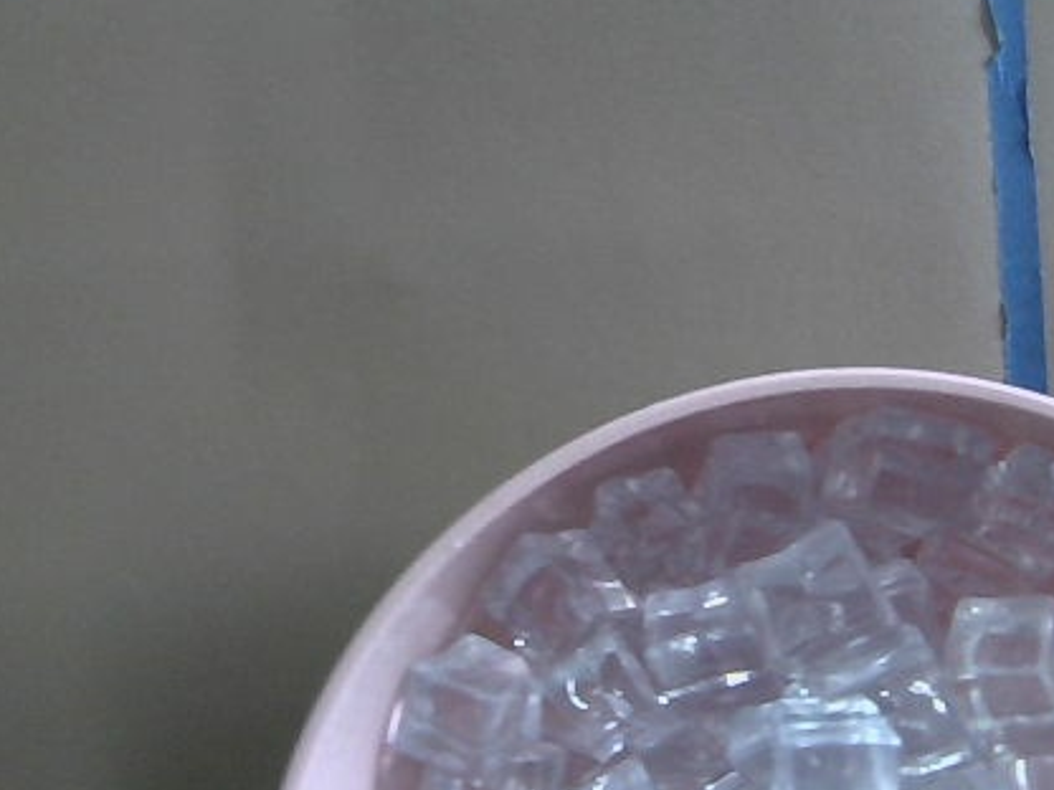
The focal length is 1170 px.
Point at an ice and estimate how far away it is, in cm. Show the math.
Pixel: (469, 705)
Endpoints: (403, 687), (538, 721)
Apparent span = sqrt((538 - 403)**2 + (721 - 687)**2) = 139 px
Actual span ~ 3.0 cm
Distance from the camera = focal length * actual span / apparent span = 1170 * 3.0 / 139 = 25.3 cm
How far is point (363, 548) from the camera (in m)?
0.301
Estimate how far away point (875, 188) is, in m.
0.296
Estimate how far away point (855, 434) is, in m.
0.232
